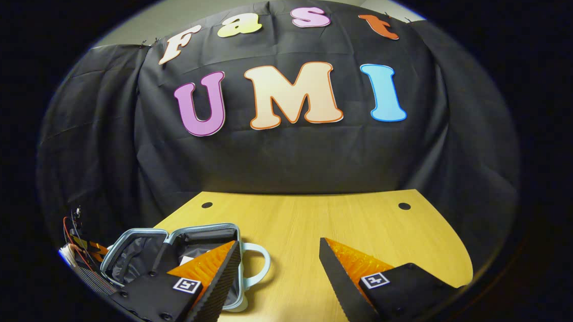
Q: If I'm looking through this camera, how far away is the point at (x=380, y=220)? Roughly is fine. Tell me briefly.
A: Close to 45 centimeters.
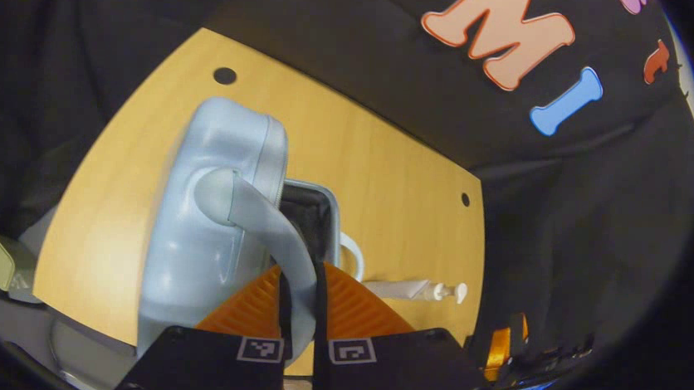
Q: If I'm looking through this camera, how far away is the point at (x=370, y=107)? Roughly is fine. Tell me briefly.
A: Close to 67 centimeters.
